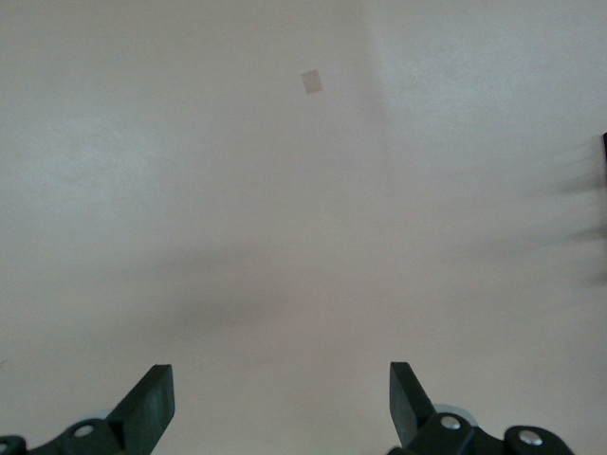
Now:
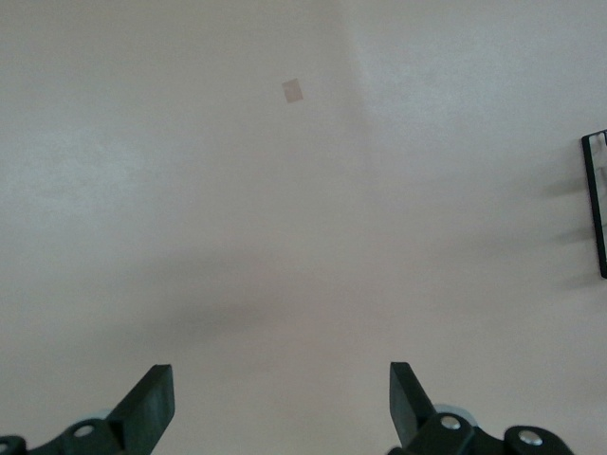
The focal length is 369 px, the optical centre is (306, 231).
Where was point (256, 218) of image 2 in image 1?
[272, 209]
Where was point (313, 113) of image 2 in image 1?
[332, 104]
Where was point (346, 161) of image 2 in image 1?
[364, 153]
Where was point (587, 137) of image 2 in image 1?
out of view
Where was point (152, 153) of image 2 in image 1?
[170, 141]
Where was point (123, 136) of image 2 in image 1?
[142, 124]
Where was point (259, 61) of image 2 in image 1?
[279, 51]
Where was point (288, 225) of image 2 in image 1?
[304, 216]
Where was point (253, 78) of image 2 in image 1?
[273, 68]
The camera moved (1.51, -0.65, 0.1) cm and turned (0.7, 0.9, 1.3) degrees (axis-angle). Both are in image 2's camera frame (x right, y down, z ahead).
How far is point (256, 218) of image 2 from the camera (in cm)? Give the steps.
Match in image 1: (272, 209)
Lens distortion: small
Corrected for the turn = (272, 209) rotated by (-0.7, -0.9, -1.3) degrees = (266, 214)
Disparity in x = 266 - 256 = 10 px
Pixels from centre = 266 - 306 = -40 px
Depth = (focal length × move right - pixels from centre × move ahead) / disparity = (369 × 1.51 - (-40) × 0.1) / 10 = (557.19 - (-4)) / 10 = 561.19 / 10 = 56.1 cm
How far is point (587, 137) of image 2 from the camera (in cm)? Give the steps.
Match in image 1: out of view, so can't triangulate
Estimated depth ≈ 53.0 cm
